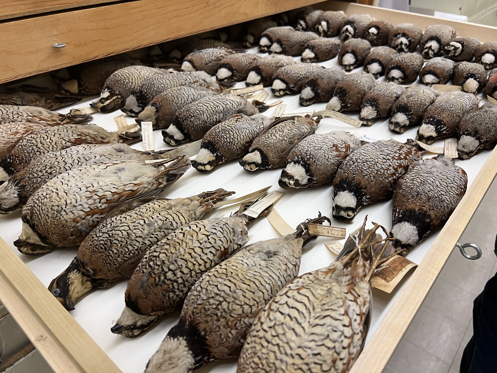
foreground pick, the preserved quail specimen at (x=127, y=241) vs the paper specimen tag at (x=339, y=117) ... the preserved quail specimen
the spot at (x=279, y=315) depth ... 338 mm
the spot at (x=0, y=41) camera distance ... 555 mm
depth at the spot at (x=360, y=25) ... 869 mm
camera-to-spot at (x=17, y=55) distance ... 575 mm
